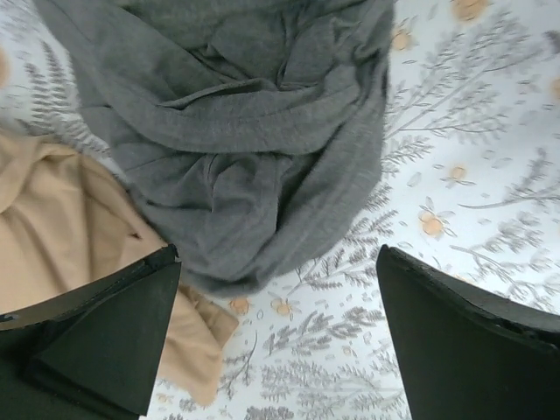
Taking the dark grey cloth located at (236, 109) as the fixed target, in which direction, right or left, must the tan cloth located at (73, 229) travel within the frame?
Answer:
Right.
Considering only the image's vertical axis, to reach the tan cloth located at (73, 229), which way does the dark grey cloth located at (236, 109) need to move?
Answer:
Down.
